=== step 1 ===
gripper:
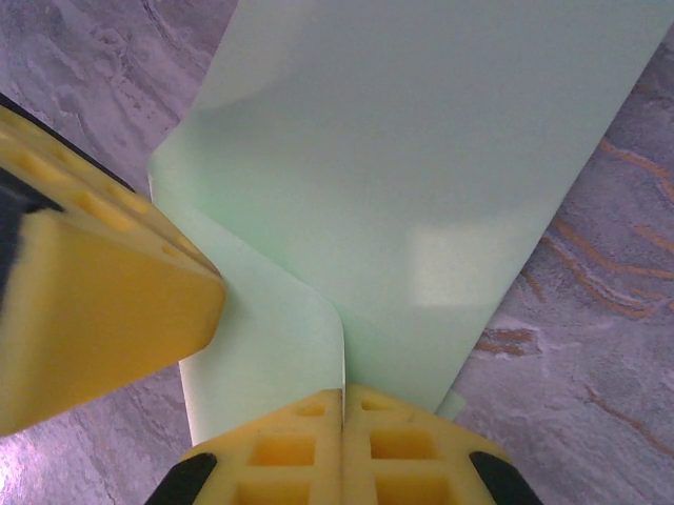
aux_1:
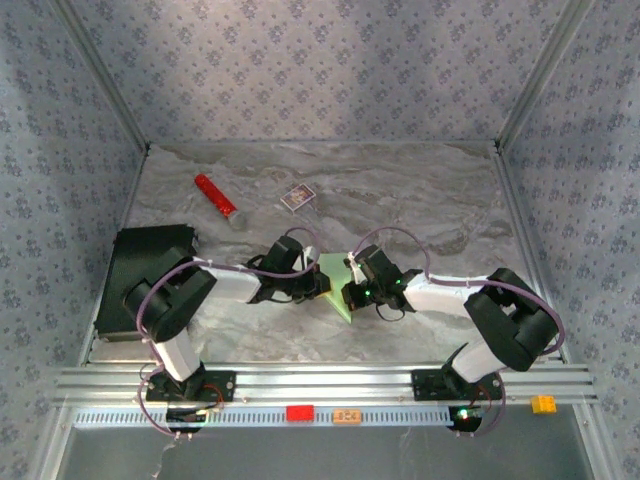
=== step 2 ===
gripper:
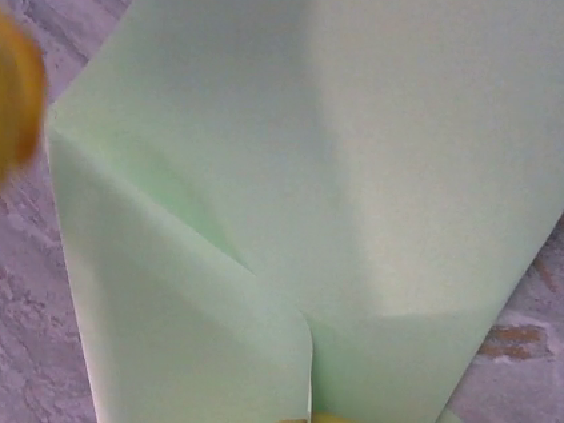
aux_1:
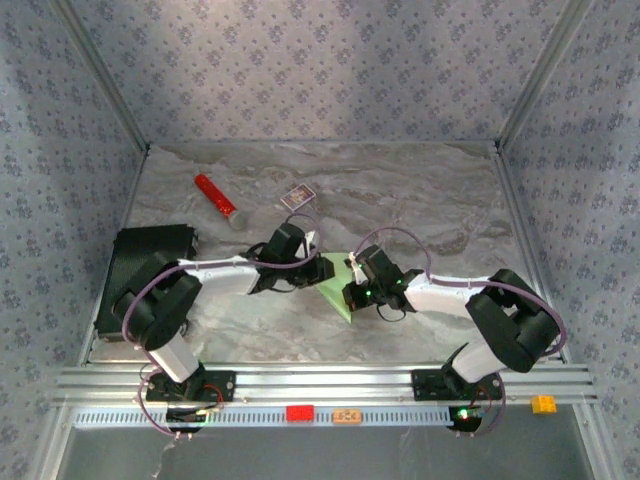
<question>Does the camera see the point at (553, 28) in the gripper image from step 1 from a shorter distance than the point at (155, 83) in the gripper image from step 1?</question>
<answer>yes</answer>
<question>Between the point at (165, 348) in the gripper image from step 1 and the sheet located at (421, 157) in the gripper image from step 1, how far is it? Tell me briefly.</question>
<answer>6.7 centimeters</answer>
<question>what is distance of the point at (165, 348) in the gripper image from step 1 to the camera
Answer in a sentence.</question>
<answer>Its depth is about 8.2 centimeters.</answer>
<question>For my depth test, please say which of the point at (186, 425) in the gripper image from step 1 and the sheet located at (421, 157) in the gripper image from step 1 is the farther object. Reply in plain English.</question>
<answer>Probably the point at (186, 425) in the gripper image from step 1.</answer>
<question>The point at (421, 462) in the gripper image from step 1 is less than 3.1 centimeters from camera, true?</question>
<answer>no</answer>
